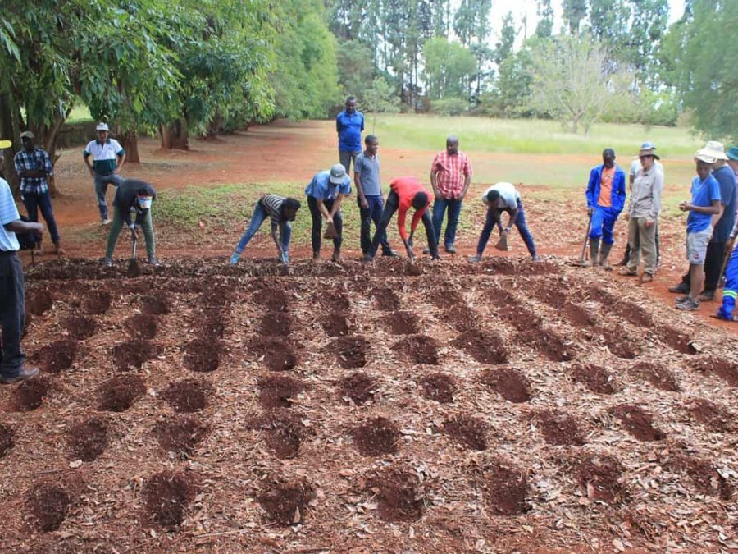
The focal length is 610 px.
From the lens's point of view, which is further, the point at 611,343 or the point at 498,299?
the point at 498,299

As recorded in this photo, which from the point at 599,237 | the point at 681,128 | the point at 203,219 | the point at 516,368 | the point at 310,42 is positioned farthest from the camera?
the point at 681,128

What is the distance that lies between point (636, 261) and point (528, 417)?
4629 mm

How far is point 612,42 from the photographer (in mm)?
63646

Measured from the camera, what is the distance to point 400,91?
70.8 meters

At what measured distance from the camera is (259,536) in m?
3.18

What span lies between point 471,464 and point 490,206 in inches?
174

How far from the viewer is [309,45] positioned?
2542 cm

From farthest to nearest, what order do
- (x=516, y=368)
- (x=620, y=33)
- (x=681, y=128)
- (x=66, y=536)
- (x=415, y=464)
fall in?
(x=620, y=33) > (x=681, y=128) > (x=516, y=368) > (x=415, y=464) > (x=66, y=536)

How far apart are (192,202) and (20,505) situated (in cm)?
847

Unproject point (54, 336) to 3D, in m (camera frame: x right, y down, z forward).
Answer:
(-2.83, 0.54, 5.46)

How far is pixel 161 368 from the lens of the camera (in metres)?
4.94

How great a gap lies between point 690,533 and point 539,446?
0.97 metres

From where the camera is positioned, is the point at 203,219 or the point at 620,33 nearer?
the point at 203,219

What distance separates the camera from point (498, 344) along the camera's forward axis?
5475mm

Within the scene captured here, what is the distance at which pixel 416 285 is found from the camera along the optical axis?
274 inches

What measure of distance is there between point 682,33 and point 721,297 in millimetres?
15716

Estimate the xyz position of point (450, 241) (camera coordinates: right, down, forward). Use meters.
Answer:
(1.19, -0.52, 8.94)

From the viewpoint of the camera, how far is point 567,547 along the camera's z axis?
3.18m

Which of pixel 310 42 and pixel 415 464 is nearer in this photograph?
pixel 415 464

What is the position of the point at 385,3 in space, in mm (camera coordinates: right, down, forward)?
(2022, -32967, 73643)

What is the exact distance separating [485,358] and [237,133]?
102ft

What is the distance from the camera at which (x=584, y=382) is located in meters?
4.89
